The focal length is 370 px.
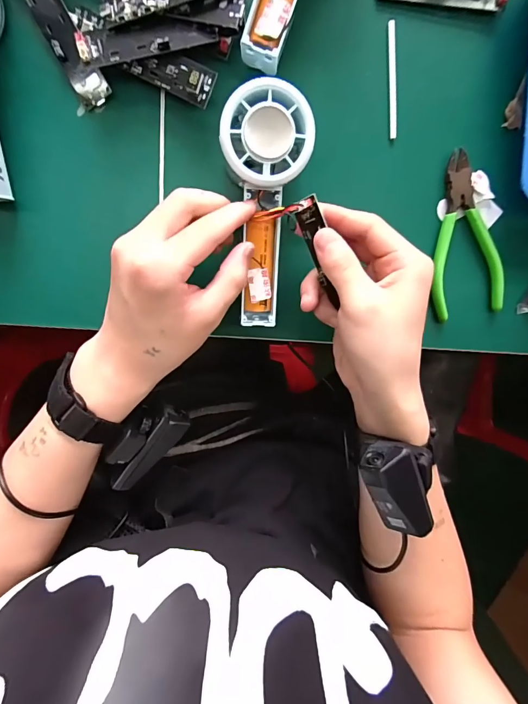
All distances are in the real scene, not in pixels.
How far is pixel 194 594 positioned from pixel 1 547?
0.138 metres

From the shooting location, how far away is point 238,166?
0.233 metres

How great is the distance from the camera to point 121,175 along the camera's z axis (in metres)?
0.286

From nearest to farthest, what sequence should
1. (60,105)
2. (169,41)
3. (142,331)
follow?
1. (142,331)
2. (169,41)
3. (60,105)

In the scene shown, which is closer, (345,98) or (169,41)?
(169,41)

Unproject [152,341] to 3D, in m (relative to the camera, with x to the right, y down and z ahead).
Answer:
(-0.069, -0.006, 0.231)

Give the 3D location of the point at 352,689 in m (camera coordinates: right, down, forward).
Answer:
(0.049, 0.186, 0.206)

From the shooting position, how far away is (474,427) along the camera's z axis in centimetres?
98.6

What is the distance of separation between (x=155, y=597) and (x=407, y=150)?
37.4cm

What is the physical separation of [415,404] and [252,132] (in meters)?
0.201

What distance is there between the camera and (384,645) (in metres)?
0.233

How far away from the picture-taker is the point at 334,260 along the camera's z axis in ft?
0.771

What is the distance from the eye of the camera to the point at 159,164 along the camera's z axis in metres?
0.282

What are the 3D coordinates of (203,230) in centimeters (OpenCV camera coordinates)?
(-3.6, -7.3, 22.3)

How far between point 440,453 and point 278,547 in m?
0.254

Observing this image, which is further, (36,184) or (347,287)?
(36,184)

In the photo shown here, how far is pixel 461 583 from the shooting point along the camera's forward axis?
0.311 metres

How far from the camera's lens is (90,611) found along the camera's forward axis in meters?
0.241

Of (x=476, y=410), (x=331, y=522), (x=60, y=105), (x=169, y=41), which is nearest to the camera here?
(x=169, y=41)

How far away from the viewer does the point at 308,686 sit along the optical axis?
8.28 inches

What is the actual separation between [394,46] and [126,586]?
1.405 ft

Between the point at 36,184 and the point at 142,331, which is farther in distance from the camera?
the point at 36,184

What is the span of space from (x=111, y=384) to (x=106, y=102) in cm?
20.4
